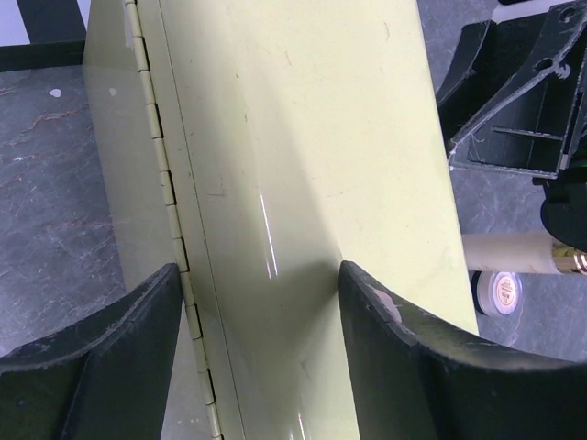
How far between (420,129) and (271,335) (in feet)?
0.373

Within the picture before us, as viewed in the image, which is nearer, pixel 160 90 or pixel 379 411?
pixel 379 411

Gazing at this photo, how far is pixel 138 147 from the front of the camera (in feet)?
0.577

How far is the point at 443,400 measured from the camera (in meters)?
0.063

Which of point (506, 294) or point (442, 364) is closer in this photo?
point (442, 364)

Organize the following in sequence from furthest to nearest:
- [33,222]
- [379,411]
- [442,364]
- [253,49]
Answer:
[33,222]
[253,49]
[379,411]
[442,364]

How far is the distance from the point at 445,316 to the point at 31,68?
0.306m

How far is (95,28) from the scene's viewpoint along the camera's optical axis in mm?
220

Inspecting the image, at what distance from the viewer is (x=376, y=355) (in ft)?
0.323

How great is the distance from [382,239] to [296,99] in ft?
0.219

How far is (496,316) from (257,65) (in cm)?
47.1

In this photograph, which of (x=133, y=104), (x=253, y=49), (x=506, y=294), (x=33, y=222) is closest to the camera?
(x=253, y=49)

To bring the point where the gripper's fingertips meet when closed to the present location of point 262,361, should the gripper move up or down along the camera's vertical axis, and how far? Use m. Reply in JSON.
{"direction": "down", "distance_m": 0.030}

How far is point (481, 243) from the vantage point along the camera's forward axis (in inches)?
18.21

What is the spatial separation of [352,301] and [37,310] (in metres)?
0.240

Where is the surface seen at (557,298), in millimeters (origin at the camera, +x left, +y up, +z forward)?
(-382, -114, 601)

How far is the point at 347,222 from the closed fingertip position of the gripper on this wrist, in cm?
3.9

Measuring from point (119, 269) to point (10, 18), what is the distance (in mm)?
178

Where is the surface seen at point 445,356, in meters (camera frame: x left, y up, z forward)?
(-0.025, -0.022, 0.066)

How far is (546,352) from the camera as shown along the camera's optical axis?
57.5cm

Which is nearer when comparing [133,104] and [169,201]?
[169,201]

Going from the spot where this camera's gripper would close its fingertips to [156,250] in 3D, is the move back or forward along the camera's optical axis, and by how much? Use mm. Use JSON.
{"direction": "forward", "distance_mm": 31}

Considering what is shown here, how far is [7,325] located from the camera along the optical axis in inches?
9.80

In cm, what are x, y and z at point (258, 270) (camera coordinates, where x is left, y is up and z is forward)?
(1.2, -1.8, 13.6)

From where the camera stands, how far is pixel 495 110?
0.226 meters

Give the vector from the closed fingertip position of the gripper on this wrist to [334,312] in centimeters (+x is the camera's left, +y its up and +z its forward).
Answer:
(-2.8, -1.5, 0.1)

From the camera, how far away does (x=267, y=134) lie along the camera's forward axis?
0.139 meters
